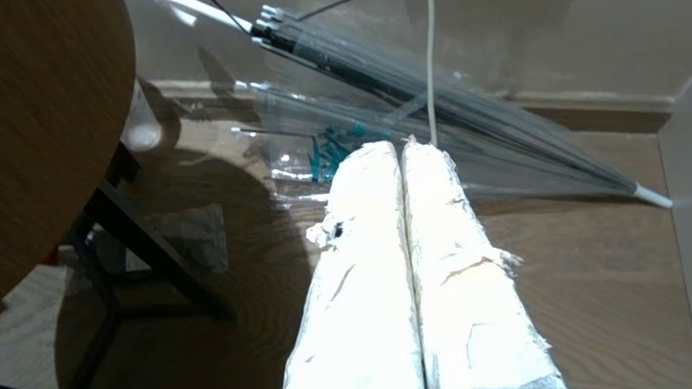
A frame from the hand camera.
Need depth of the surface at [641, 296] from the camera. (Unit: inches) 29
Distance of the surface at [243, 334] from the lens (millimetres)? 748
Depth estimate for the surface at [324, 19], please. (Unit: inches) 27
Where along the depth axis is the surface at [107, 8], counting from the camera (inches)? 14
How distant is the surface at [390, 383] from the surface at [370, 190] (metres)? 0.04
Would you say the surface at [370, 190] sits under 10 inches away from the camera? yep
